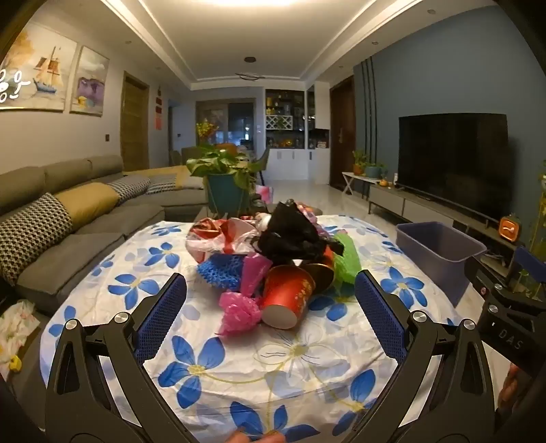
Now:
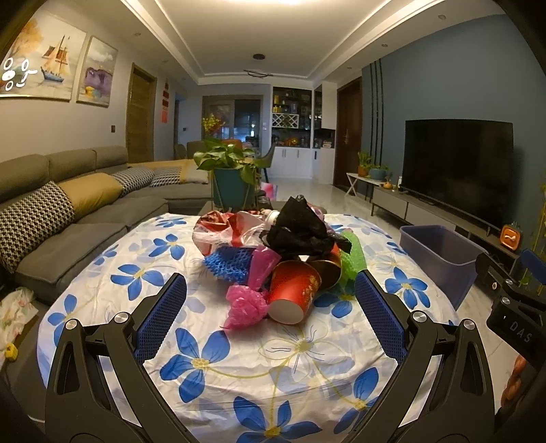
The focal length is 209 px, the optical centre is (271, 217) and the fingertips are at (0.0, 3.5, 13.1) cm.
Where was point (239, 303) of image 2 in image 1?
[232, 310]
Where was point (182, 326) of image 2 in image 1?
[178, 333]
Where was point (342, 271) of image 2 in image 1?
[336, 274]
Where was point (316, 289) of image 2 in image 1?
[310, 293]
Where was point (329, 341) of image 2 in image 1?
[324, 344]
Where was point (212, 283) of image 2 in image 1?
[207, 290]
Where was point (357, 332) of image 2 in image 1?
[352, 335]
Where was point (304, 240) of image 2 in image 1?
[296, 244]
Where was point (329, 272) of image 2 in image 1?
[323, 275]
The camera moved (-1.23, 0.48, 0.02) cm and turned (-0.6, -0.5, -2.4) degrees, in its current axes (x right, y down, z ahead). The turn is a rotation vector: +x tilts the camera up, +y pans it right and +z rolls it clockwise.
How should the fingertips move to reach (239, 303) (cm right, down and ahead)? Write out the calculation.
In image 1: (232, 310)
Lens distortion: small
Without the rotation = (232, 310) rotated by (0.6, 0.5, 2.4) degrees = (230, 306)
Disparity in x = 230 - 239 = -9 px, too small to triangulate
Depth by eye: about 24.7 cm
Right of the camera: about -4.1 cm
Down from the camera: about 10.9 cm
Offset = (right, down, depth) - fingertips = (-4.1, 10.9, 24.7) - (0.0, 3.5, 13.1) = (-4.1, 7.4, 11.6) cm
Between the fingers? no
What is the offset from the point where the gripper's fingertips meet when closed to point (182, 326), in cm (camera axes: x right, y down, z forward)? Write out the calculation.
In image 1: (178, 333)
Lens distortion: too large to triangulate
Depth by eye: about 24.3 cm
Right of the camera: about -12.5 cm
Down from the camera: about 15.2 cm
Offset = (right, down, depth) - fingertips = (-12.5, 15.2, 24.3) - (0.0, 3.5, 13.1) = (-12.5, 11.7, 11.2) cm
Between the fingers? no
